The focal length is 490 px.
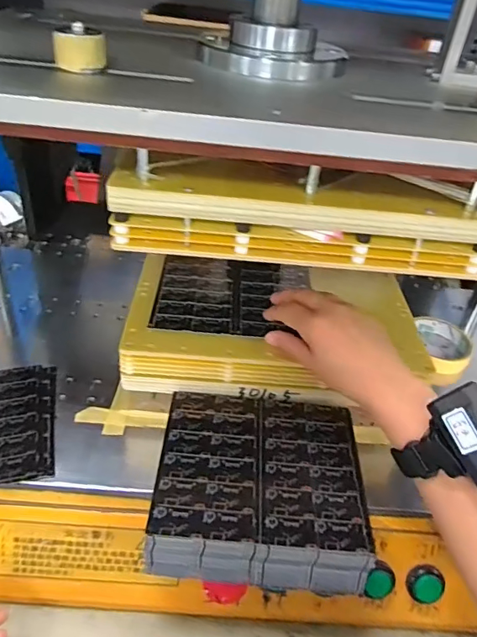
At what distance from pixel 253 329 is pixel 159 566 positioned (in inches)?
8.51

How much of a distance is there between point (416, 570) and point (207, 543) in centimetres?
19.2

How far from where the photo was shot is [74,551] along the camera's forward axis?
0.411m

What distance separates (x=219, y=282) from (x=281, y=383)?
0.135 m

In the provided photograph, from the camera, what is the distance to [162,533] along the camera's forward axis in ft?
1.159

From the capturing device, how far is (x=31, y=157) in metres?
0.667

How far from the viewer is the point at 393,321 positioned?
0.503m

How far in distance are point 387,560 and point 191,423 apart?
0.666ft

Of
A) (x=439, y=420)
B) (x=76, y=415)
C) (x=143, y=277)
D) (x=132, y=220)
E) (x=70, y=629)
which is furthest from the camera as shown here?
(x=143, y=277)

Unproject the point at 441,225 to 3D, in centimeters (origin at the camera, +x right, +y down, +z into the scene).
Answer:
(15.2, -6.9, 36.7)

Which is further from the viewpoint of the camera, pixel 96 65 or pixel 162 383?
pixel 162 383

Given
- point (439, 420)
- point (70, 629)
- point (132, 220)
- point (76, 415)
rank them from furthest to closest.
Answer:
point (76, 415)
point (70, 629)
point (132, 220)
point (439, 420)

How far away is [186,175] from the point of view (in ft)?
1.217

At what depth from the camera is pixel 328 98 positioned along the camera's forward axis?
1.394 ft

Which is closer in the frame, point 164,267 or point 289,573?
point 289,573

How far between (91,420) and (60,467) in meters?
0.058

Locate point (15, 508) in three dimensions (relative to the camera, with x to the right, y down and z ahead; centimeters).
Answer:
(-18.5, 15.8, 40.7)

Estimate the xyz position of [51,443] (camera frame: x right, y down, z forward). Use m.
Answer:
(-0.172, 0.115, 0.452)

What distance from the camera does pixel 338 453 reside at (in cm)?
42.1

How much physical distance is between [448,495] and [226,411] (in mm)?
192

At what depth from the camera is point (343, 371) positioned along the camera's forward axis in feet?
1.297

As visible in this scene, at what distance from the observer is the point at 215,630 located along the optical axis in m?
0.422

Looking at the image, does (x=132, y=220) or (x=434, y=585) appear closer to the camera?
(x=132, y=220)
